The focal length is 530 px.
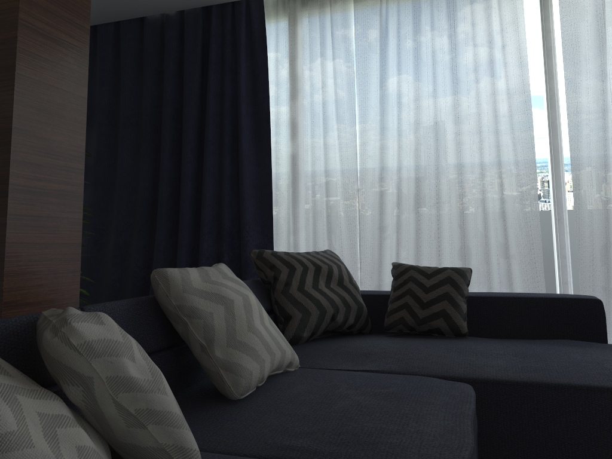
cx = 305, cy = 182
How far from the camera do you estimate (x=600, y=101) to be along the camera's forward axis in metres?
3.05

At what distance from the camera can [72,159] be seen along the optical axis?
104 inches

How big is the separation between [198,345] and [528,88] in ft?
8.66

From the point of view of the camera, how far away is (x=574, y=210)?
328cm

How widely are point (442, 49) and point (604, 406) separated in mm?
2431

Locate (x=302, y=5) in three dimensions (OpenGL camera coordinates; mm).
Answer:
(-28, 1297, -3862)

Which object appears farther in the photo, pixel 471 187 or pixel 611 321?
pixel 471 187

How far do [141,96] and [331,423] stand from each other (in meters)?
3.35

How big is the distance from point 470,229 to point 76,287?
2277 millimetres

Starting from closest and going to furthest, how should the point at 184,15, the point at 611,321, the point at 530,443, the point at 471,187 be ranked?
the point at 530,443, the point at 611,321, the point at 471,187, the point at 184,15

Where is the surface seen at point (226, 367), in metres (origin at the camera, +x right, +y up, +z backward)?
(-0.23, -0.53, -1.51)

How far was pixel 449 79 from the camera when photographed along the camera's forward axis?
11.2 feet

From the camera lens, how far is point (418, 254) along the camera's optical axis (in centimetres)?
334

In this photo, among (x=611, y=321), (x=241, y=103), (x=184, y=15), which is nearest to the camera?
(x=611, y=321)

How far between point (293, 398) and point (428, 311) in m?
1.18

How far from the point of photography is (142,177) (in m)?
3.97

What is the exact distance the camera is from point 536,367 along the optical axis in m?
1.88

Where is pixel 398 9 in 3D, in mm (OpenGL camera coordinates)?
(627, 1175, -3584)

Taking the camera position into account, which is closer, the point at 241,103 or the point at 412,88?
the point at 412,88

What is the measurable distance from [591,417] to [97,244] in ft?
11.4

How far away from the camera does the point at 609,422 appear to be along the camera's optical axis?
168 centimetres

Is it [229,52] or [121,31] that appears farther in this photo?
[121,31]

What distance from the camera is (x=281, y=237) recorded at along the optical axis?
12.1 ft
